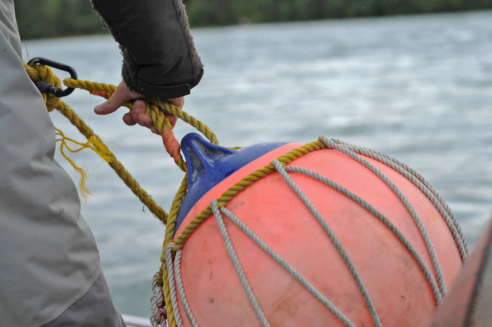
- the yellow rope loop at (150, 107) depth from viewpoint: 117.6 cm
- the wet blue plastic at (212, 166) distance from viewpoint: 108.4 cm
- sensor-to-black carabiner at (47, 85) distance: 125.1 cm
